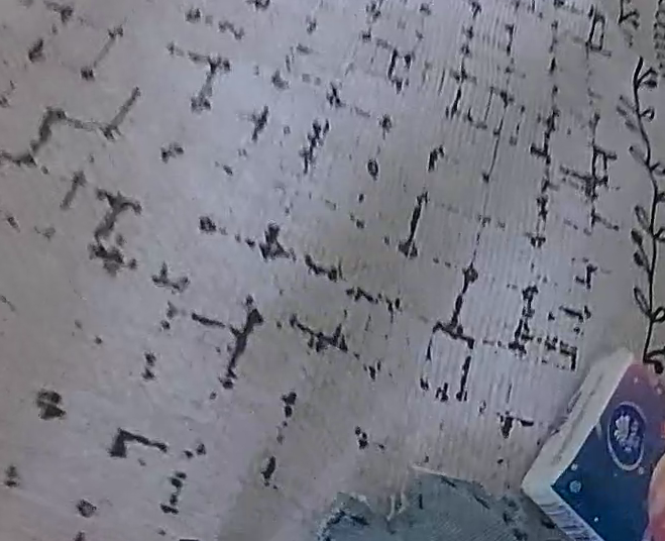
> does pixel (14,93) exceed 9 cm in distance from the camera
Yes.
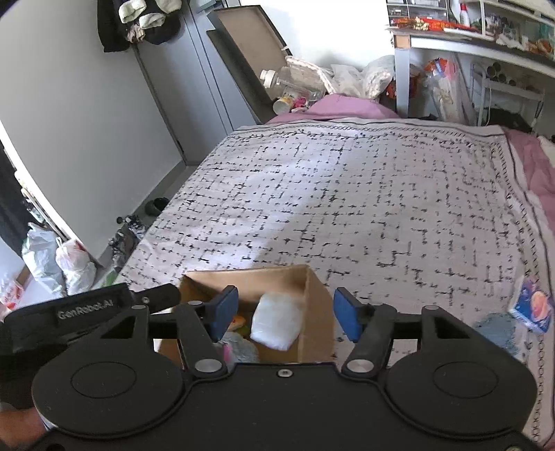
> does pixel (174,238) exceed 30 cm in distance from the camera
Yes.
